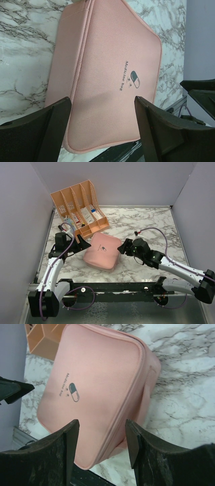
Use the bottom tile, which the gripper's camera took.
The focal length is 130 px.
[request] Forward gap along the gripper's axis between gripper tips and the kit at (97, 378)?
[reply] ~9.8 centimetres
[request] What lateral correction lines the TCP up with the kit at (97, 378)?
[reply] left 1.0 centimetres
